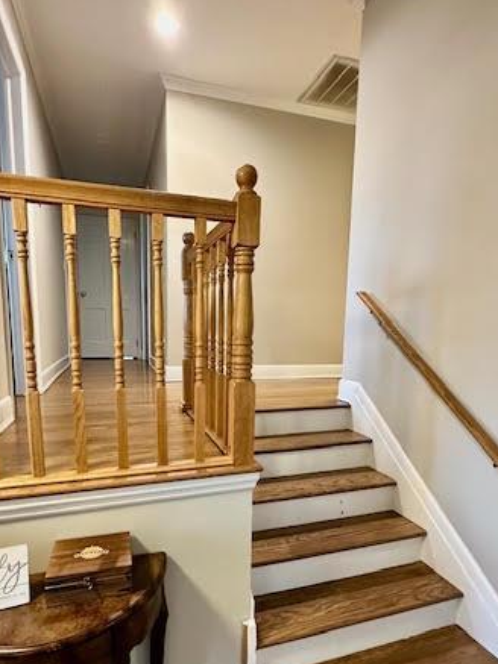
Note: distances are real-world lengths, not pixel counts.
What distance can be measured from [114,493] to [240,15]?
3.00 metres

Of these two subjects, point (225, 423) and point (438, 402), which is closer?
point (225, 423)

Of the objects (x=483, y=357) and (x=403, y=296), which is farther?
(x=403, y=296)

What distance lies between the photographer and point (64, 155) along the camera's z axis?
218 inches

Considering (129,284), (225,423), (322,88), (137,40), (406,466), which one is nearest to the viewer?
(225,423)

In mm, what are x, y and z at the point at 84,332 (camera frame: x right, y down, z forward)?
(-2607, 54, 6501)

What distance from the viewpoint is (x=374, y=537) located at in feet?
6.11

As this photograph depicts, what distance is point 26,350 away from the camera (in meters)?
1.09

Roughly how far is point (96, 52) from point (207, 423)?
299 cm

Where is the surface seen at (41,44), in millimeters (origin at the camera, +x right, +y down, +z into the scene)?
(-1492, -2017, 3203)

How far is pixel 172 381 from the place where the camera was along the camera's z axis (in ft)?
12.3

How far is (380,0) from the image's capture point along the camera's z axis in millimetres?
2569

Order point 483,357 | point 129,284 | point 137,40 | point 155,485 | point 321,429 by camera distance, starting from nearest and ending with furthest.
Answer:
point 155,485
point 483,357
point 321,429
point 137,40
point 129,284

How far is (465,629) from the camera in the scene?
1.70 metres

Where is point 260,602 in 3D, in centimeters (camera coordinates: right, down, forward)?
(4, 111, 158)

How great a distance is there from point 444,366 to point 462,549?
2.68 feet

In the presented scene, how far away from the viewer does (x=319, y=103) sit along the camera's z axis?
4044 mm

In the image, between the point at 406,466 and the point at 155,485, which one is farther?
the point at 406,466

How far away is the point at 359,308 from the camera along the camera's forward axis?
265 cm

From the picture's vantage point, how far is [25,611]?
905mm

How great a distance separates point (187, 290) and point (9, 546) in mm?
1491

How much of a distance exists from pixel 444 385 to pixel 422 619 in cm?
102

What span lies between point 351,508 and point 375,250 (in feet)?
4.74
